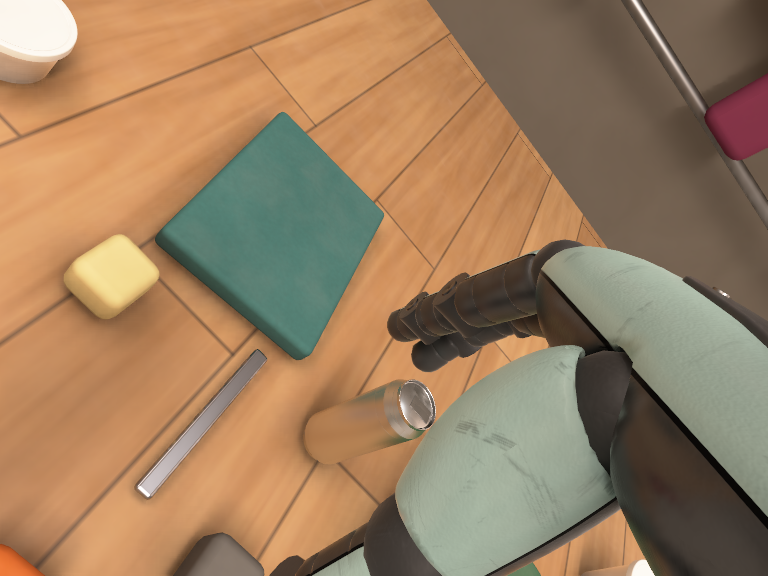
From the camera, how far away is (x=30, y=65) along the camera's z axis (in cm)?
49.9

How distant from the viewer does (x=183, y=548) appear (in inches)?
18.01

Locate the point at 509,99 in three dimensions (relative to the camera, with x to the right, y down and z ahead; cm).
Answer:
(47.8, -71.8, 209.7)

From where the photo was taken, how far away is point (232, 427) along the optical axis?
0.53 meters

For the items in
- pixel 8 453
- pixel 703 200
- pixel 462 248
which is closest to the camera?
pixel 8 453

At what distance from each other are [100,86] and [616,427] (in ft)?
2.14

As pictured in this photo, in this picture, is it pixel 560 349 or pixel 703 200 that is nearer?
pixel 560 349

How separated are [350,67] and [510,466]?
3.121ft

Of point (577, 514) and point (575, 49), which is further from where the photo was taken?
point (575, 49)

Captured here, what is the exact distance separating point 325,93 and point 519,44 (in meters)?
1.39

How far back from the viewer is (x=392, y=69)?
3.388 feet

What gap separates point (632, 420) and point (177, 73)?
713mm

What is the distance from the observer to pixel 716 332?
7.0cm

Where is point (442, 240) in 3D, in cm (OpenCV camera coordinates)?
(9.7, -7.9, 91.5)

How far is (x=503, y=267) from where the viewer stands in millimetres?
133

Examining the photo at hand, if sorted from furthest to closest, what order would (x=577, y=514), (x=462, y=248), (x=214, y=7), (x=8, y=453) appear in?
(x=462, y=248) > (x=214, y=7) > (x=8, y=453) > (x=577, y=514)

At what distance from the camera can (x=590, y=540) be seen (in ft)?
2.83

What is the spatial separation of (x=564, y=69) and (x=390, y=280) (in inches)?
60.93

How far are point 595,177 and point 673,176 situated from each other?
269 millimetres

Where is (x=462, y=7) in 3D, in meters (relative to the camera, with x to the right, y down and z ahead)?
(0.283, -1.010, 1.982)

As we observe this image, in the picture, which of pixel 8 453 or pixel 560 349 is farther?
pixel 8 453

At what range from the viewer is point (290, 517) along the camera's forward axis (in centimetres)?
53.3

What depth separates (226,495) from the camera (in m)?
0.50
